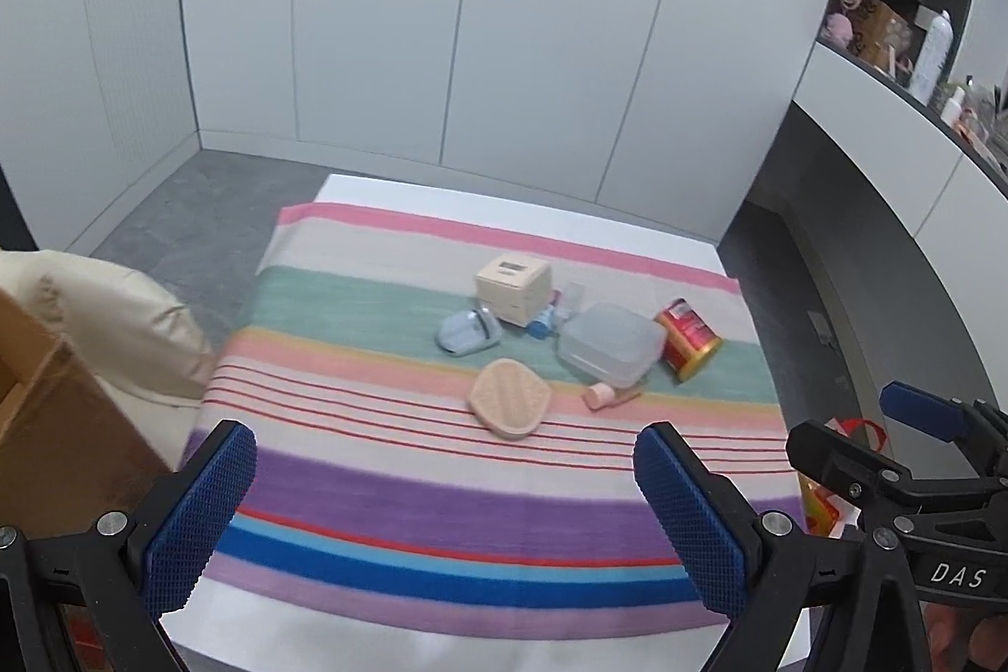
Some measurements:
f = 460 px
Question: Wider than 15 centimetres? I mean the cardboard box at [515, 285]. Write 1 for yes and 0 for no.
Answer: 0

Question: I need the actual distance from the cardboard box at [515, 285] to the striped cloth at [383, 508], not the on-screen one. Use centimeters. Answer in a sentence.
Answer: As the crow flies, the cardboard box at [515, 285] to the striped cloth at [383, 508] is 20.9 centimetres.

